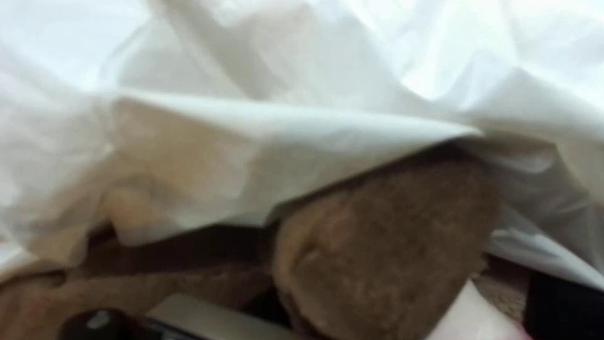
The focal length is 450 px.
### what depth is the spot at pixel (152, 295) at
112 millimeters or so.

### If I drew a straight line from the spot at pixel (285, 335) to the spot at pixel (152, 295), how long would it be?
Roughly 40 millimeters in a straight line.

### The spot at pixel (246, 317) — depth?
It's roughly 100 millimeters from the lens.

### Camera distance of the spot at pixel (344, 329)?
Close to 85 millimeters.

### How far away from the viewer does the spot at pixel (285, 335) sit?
It's about 90 millimeters away.

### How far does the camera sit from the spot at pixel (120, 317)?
I'd estimate 100 millimeters.

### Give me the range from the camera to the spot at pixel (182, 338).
Around 94 millimeters.

